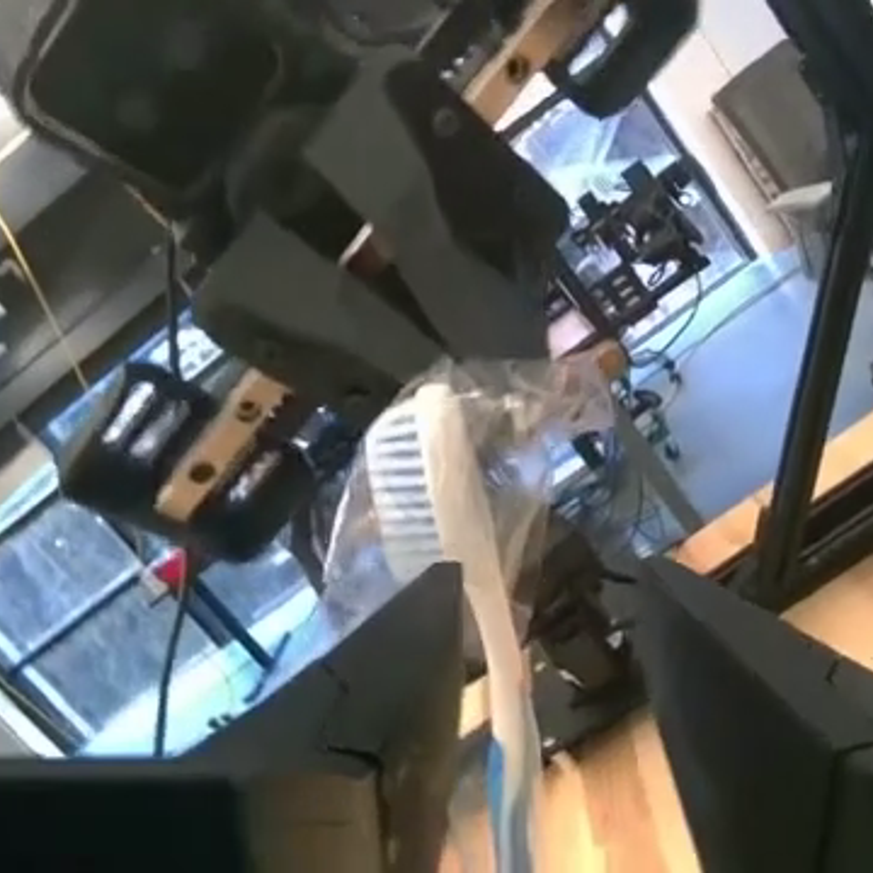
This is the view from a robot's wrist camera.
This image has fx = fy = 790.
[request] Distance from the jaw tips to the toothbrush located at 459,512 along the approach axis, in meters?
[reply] 0.011 m.
